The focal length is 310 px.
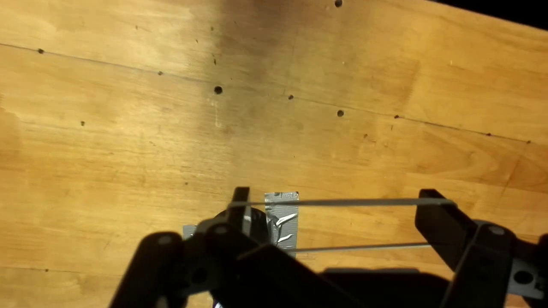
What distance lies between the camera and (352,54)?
0.381 metres

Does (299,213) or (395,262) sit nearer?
(299,213)

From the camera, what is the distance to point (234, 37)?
362 mm

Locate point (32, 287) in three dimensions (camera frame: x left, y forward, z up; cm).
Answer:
(35.5, 46.0, -19.3)

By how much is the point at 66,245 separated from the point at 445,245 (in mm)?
485

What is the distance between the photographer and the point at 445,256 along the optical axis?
13.5 centimetres

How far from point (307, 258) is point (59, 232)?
0.355 metres

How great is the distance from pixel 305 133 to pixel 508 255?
32.6 cm

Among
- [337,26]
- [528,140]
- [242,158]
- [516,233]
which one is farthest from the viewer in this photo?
[516,233]

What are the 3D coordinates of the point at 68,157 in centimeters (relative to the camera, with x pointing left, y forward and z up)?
(26.0, 39.5, -0.2)

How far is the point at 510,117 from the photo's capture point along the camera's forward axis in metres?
0.433

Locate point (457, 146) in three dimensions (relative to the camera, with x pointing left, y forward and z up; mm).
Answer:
(-257, 443, 12)

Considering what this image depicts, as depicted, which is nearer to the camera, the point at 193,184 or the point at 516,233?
the point at 193,184

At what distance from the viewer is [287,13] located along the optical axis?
0.358m

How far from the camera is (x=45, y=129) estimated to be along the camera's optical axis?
14.96 inches

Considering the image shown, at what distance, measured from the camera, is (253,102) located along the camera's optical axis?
1.286ft

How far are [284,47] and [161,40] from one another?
5.54 inches

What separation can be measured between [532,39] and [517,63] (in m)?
0.032

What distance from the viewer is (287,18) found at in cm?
35.9

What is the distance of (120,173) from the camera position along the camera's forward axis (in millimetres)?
410

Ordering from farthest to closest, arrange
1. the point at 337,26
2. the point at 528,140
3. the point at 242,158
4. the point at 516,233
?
the point at 516,233
the point at 528,140
the point at 242,158
the point at 337,26

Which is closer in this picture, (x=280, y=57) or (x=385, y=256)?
(x=280, y=57)

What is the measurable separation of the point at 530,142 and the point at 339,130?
0.283 m
